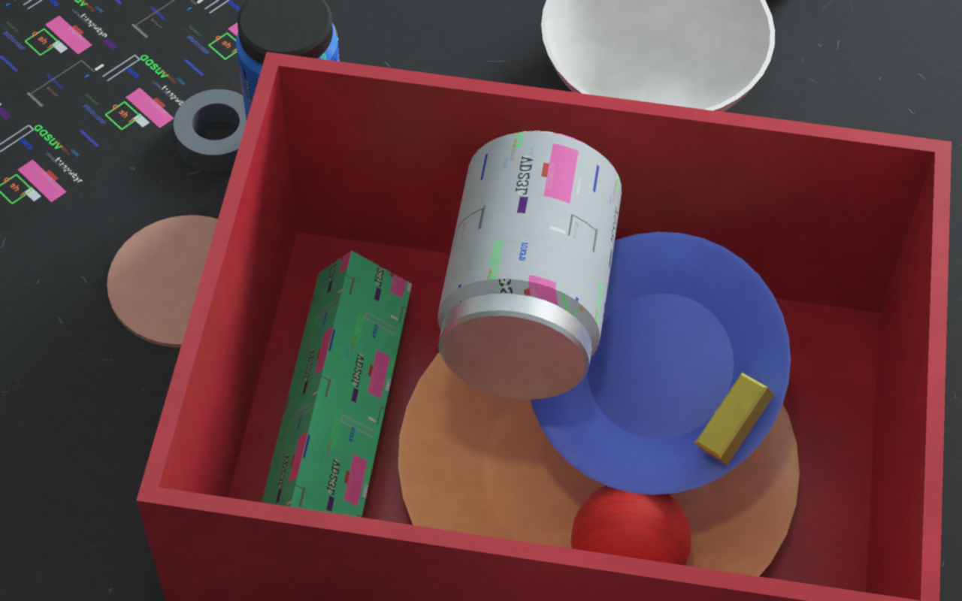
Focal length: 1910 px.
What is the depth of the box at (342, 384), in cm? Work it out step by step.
Actual size ≈ 5.8 cm
Edges: (294, 373), (387, 396)
Size in the image = √((387 - 294)² + (396 - 373)²) = 96 px
Depth = focal length · actual size / size in the image = 1910 · 5.8 / 96 = 115.4 cm
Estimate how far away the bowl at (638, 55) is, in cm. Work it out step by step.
Actual size ≈ 15.0 cm
Edges: (549, 55), (771, 55)
Size in the image = 771 - 549 = 222 px
Depth = focal length · actual size / size in the image = 1910 · 15.0 / 222 = 129.1 cm
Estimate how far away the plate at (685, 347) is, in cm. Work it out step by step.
Actual size ≈ 14.9 cm
Edges: (612, 486), (734, 255)
Size in the image = √((734 - 612)² + (486 - 255)²) = 261 px
Depth = focal length · actual size / size in the image = 1910 · 14.9 / 261 = 109.0 cm
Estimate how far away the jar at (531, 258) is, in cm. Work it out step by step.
Actual size ≈ 14.8 cm
Edges: (504, 396), (557, 133)
Size in the image = √((557 - 504)² + (396 - 133)²) = 268 px
Depth = focal length · actual size / size in the image = 1910 · 14.8 / 268 = 105.5 cm
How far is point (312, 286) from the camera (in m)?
1.231
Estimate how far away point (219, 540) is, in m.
0.980
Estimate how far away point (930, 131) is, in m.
1.314
